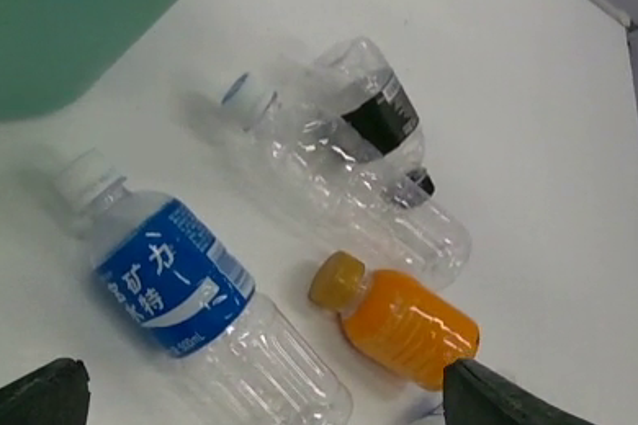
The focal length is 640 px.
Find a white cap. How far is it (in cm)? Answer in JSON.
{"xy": [92, 172], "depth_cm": 32.8}
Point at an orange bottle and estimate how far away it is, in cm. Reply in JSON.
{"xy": [396, 321], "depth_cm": 42.5}
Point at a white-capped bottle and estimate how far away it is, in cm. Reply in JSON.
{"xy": [313, 169], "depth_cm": 46.0}
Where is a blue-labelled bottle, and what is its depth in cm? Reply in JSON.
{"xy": [277, 402], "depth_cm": 40.4}
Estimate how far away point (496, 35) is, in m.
0.669
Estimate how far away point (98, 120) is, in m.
0.378
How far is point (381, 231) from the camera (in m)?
0.481
